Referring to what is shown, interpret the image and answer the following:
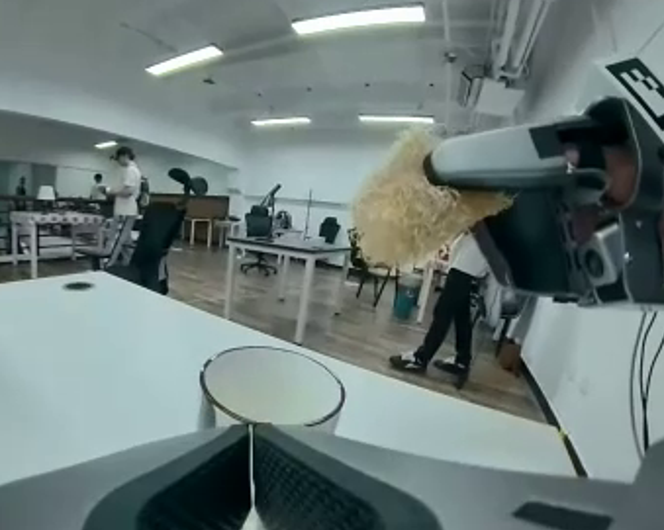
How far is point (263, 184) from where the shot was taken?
238.34 inches

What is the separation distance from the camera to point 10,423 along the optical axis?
0.411 ft

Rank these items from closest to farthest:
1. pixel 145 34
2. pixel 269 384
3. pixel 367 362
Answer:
pixel 269 384 < pixel 367 362 < pixel 145 34

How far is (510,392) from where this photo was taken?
2.21m

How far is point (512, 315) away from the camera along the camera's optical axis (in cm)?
289.3

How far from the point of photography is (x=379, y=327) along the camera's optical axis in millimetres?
3231

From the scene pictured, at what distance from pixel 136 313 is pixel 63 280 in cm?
24.9

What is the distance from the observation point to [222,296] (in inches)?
127.65

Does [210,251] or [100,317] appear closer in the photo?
[100,317]

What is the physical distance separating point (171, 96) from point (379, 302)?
16.681 feet

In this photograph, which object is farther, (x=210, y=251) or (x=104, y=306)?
(x=210, y=251)

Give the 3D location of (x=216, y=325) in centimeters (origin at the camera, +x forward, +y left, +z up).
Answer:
(43.4, 17.9, -9.7)

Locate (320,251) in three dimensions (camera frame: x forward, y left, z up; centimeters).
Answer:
(235.7, 8.9, 10.9)

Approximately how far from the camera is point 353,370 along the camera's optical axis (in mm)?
380

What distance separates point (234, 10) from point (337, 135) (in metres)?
3.20

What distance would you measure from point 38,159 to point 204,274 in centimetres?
381.8

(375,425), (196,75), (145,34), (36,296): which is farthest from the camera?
(196,75)

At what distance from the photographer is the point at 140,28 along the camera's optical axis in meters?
2.92

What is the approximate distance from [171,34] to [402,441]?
504.8 cm

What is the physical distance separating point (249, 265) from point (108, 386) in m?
5.12

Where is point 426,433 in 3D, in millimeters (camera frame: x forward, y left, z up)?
(280, -102, -166)

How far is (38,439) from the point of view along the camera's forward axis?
0.13 m

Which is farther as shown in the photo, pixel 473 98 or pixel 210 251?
pixel 210 251
